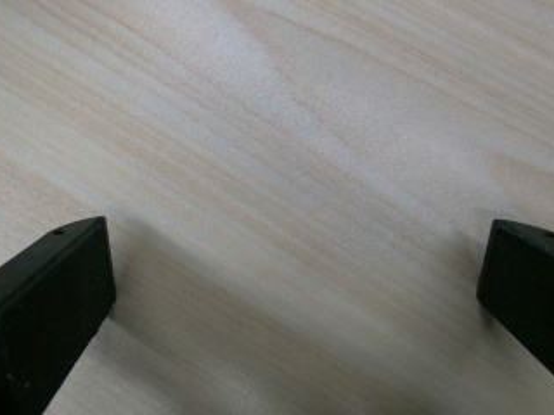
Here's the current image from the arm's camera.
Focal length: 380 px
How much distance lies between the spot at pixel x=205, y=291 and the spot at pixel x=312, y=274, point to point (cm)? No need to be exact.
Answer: 3 centimeters
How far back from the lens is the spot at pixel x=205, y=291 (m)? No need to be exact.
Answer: 0.10 meters
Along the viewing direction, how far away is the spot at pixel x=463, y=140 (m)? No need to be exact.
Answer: 0.10 meters
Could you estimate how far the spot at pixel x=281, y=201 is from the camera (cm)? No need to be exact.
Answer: 10 centimeters
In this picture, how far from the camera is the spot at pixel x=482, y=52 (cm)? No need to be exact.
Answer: 11 centimeters
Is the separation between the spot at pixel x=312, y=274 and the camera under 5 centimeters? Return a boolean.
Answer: False
